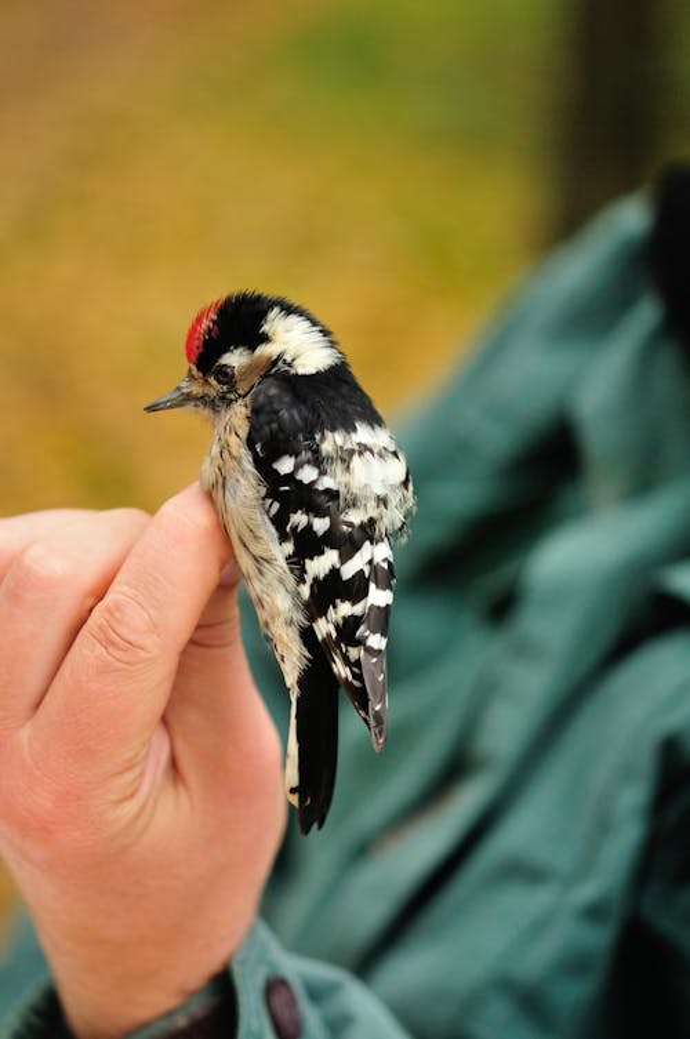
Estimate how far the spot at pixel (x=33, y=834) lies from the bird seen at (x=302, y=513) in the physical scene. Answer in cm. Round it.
Around 10 centimetres.
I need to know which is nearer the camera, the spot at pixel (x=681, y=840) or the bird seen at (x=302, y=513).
The bird seen at (x=302, y=513).
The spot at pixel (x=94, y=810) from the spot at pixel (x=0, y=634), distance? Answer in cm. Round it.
Around 5 centimetres.
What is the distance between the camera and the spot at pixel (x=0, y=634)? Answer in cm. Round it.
Around 41 centimetres.
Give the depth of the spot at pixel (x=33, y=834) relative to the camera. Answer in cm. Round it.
Around 43 centimetres.
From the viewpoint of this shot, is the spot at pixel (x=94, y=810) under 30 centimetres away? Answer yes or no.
No.
